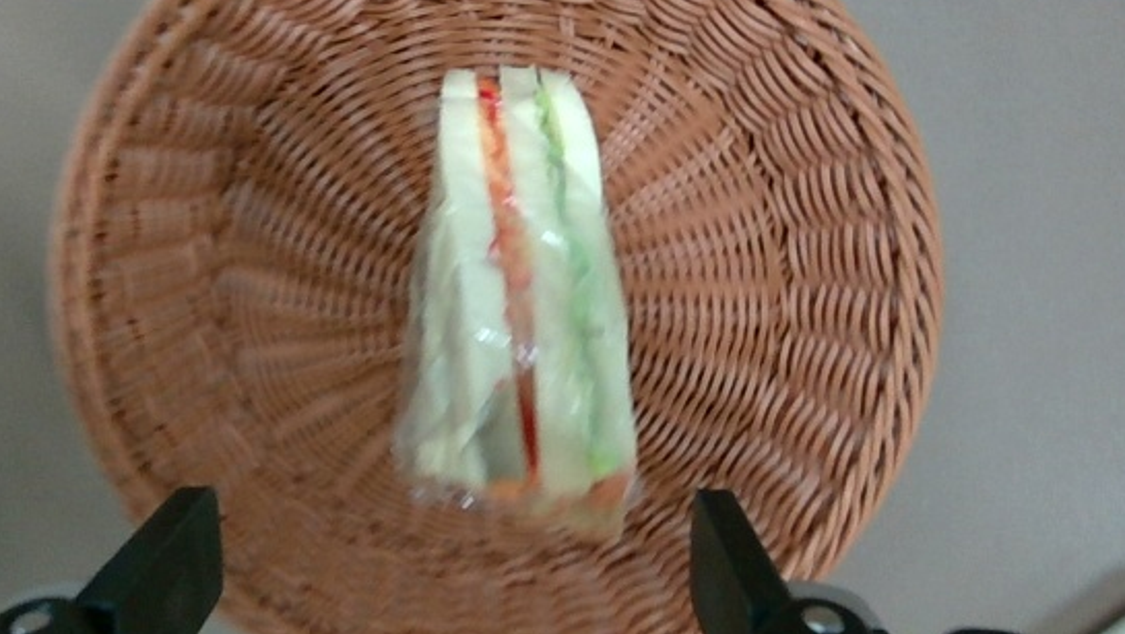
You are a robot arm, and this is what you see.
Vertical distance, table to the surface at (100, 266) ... 5.3 centimetres
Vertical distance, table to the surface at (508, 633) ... 4.1 centimetres
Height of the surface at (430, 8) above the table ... 1.6 centimetres
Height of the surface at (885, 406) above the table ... 5.5 centimetres
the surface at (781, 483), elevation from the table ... 3.8 centimetres
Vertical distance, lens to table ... 31.0 centimetres
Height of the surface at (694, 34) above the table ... 2.7 centimetres
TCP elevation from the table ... 15.9 centimetres
